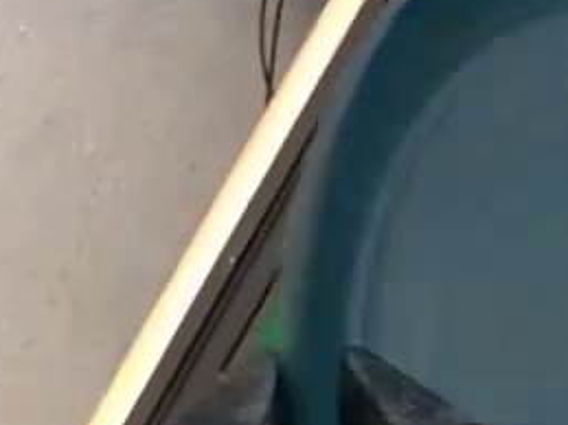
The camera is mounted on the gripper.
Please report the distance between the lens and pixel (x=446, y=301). 13.8 centimetres.
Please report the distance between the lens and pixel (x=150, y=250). 109.1 centimetres.
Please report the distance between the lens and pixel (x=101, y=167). 110.8 centimetres.
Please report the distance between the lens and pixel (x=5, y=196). 111.6 centimetres.
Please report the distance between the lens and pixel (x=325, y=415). 10.3 centimetres.
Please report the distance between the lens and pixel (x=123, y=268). 109.1 centimetres.
